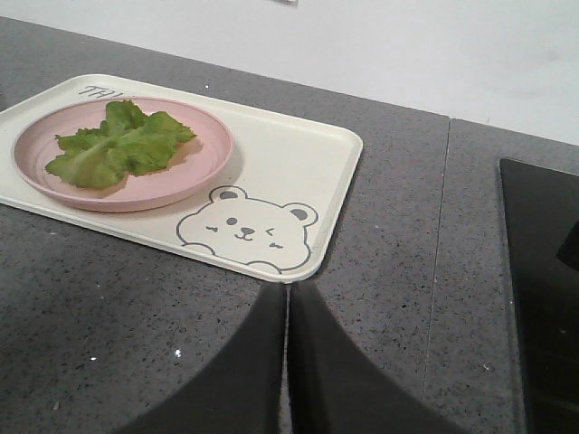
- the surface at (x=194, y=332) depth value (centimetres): 30
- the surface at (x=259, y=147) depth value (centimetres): 51
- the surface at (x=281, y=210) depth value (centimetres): 42
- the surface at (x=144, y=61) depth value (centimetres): 69
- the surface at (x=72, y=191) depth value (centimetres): 39
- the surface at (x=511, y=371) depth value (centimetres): 31
